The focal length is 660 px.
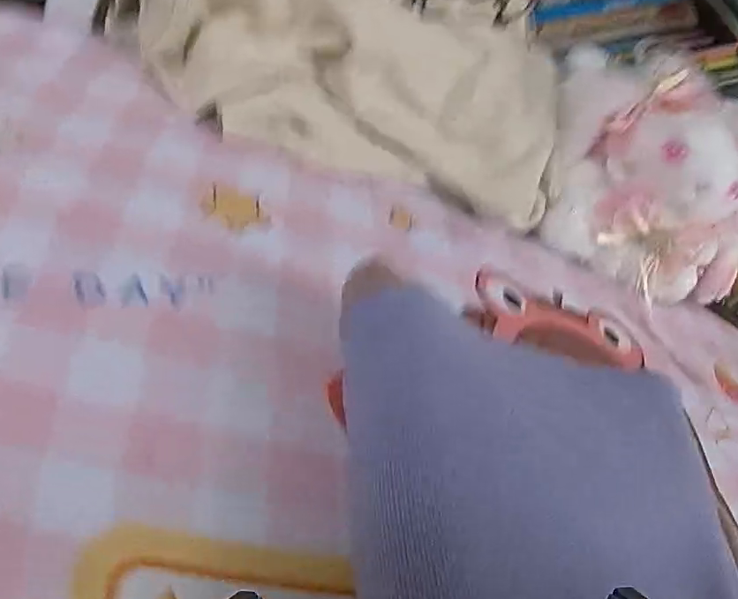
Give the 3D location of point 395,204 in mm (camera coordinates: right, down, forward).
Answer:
(16, -59, 407)

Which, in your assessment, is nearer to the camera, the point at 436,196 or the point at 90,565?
the point at 90,565

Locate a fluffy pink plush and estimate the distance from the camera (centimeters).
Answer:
(665,185), 42.8 centimeters

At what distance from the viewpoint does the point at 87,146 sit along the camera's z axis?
1.026ft

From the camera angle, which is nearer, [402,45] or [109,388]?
[109,388]

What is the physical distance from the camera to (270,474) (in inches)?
8.88

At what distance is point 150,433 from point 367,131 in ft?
0.85

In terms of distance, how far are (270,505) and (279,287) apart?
114 mm

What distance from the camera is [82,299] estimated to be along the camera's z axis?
243mm

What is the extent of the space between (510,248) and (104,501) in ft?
1.06

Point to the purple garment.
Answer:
(508, 503)

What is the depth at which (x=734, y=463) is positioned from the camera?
394 millimetres

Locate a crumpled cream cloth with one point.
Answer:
(347,63)

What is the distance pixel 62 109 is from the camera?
32.7 cm

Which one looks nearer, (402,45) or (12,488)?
(12,488)

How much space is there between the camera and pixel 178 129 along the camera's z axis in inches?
14.15

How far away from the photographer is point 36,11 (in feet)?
1.31

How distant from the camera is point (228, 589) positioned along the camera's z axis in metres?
0.19

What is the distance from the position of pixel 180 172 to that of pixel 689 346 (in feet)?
1.30

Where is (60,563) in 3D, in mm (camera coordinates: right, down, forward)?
(-93, 72, 167)
